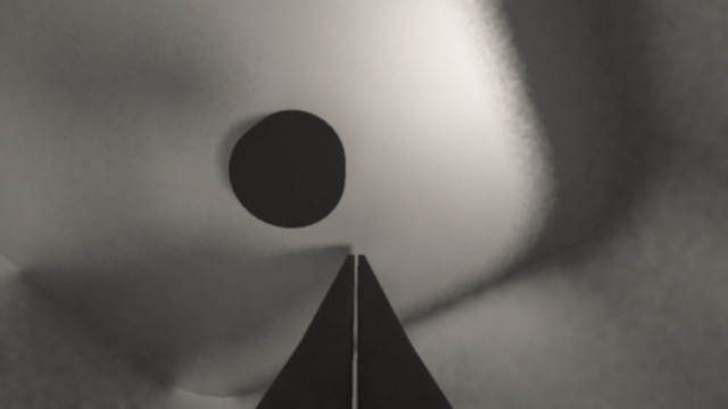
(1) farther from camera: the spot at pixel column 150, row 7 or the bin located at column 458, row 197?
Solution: bin located at column 458, row 197
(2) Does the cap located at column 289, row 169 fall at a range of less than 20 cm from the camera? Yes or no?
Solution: yes
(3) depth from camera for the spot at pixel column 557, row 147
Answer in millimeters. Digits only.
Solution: 129
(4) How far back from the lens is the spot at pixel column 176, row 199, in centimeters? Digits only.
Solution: 13.1
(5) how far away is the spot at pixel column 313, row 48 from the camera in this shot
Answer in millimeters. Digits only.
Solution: 111
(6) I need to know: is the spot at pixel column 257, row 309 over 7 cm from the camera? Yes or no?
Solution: yes
